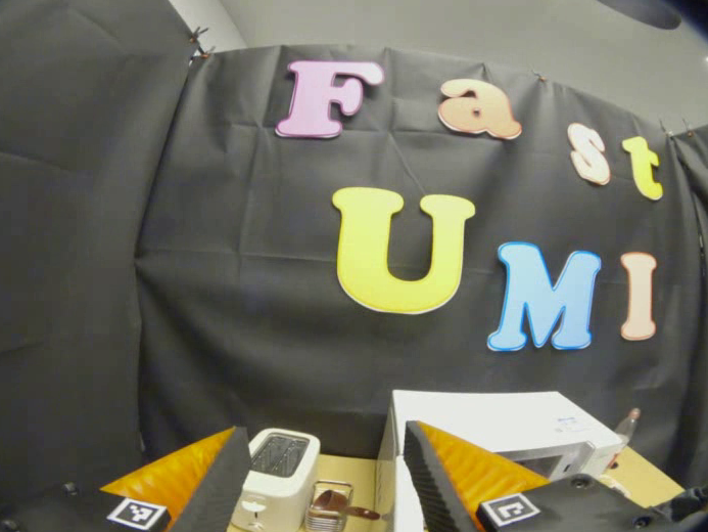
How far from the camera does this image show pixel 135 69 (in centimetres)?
57.5

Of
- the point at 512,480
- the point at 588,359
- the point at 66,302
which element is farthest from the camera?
the point at 588,359

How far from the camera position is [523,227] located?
788 millimetres

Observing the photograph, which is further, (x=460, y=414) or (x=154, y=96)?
(x=154, y=96)

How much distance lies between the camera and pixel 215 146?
769 millimetres

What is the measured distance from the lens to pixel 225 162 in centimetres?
76.7

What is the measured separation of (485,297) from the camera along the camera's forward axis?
0.78m

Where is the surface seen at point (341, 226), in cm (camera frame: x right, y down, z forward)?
(-2.8, -10.6, 77.1)

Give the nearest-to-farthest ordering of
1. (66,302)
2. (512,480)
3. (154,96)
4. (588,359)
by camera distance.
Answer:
(512,480) → (66,302) → (154,96) → (588,359)

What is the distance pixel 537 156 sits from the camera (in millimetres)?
790

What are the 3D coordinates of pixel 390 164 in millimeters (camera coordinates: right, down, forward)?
(98, -298, 805)

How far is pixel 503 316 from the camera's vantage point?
2.530 ft

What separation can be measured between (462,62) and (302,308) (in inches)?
39.68

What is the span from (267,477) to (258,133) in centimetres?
89.2

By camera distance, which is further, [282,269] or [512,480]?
[282,269]

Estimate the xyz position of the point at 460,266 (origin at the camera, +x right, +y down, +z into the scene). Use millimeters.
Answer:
(260, -1, 769)

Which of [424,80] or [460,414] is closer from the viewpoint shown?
[460,414]

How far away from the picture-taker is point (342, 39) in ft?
6.11

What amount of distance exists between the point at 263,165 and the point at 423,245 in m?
0.47

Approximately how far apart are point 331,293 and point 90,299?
55.2 centimetres

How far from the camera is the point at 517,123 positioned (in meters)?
0.81

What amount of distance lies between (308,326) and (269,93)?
74.4 centimetres

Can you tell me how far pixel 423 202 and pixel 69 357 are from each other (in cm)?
91.1
